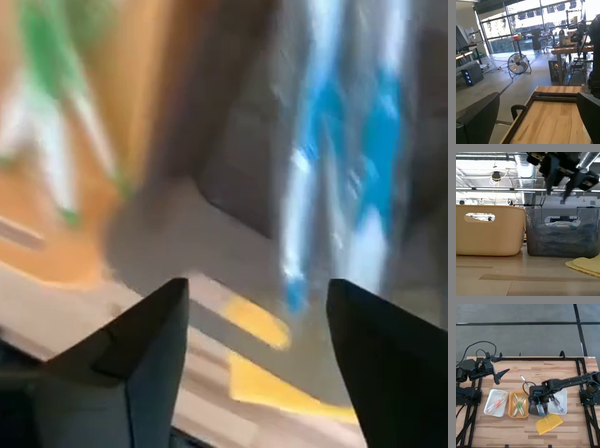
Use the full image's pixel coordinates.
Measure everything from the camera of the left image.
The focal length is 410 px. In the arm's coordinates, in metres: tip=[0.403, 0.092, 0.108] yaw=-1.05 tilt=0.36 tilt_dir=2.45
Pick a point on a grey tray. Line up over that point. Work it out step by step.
Grey tray: pixel (444, 148)
Going straight down, the gripper lands at: (299, 206)
Offset right in the picture ≈ 0.057 m
Offset up in the picture ≈ 0.012 m
Picture right, in the arm's axes = (cos(yaw), sin(yaw)) = (cos(-1.05), sin(-1.05)) = (0.498, -0.867)
Picture up, in the arm's axes = (-sin(yaw), cos(yaw)) = (0.867, 0.498)
Move = offset right × picture right + offset up × picture up = 0.057 × (0.498, -0.867) + 0.012 × (0.867, 0.498) = (0.039, -0.043) m
Goal = tip + move = (0.403, 0.092) + (0.039, -0.043) = (0.442, 0.049) m
Length of the move = √(0.039² + (-0.043)²) = 0.058 m
Already lined up (within 0.02 m)? 0.058 ≥ 0.02, so no
